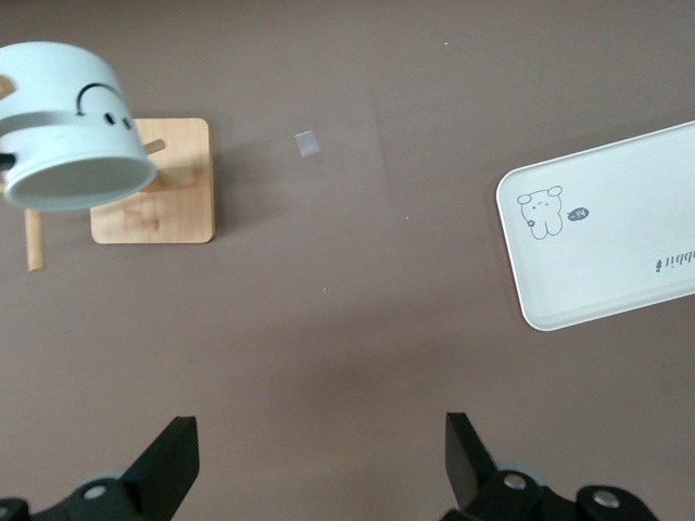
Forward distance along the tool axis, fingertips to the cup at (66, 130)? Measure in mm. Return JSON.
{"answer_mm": 119}
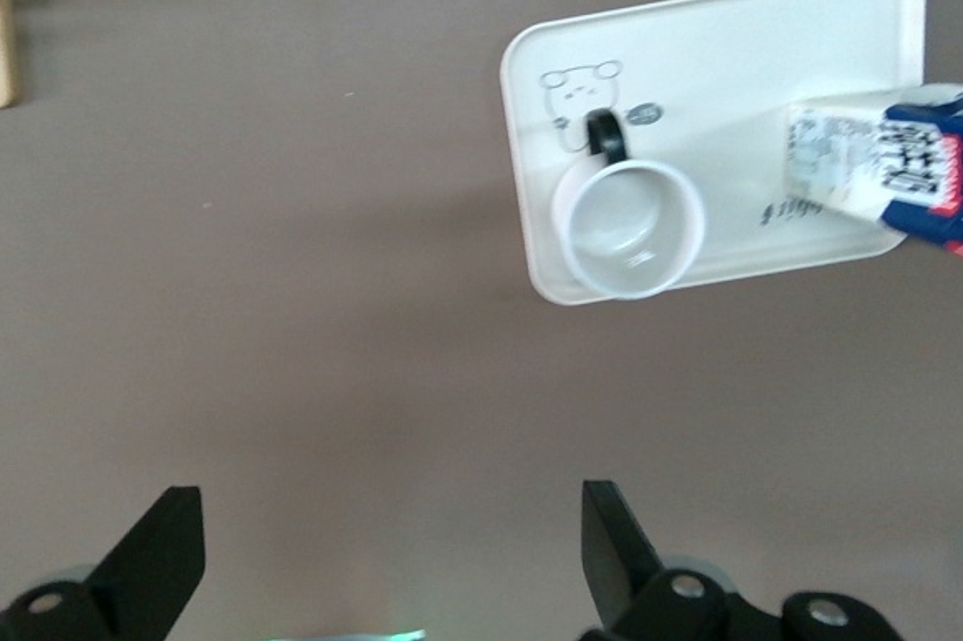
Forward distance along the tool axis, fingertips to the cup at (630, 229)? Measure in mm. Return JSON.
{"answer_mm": 355}
